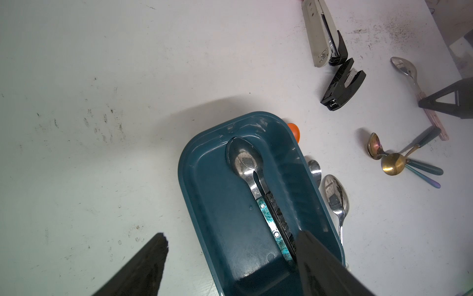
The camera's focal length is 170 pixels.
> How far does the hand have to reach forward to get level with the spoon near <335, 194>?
~16.6 centimeters
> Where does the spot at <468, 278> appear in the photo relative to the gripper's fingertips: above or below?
below
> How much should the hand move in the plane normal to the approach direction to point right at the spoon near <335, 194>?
18.2 centimeters right, 11.9 centimeters down
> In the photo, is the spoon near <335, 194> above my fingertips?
yes
